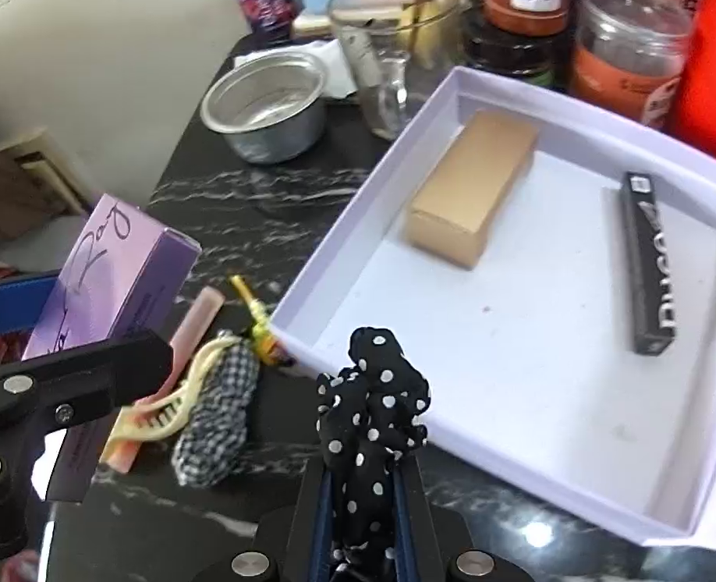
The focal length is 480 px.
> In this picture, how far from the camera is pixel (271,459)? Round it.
~0.26m
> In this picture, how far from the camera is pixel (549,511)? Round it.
~0.21m
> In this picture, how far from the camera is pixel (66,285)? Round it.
~0.13m
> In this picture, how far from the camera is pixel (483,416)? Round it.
~0.24m
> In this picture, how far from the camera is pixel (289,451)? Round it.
~0.26m
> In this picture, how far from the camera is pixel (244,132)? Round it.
~0.32m
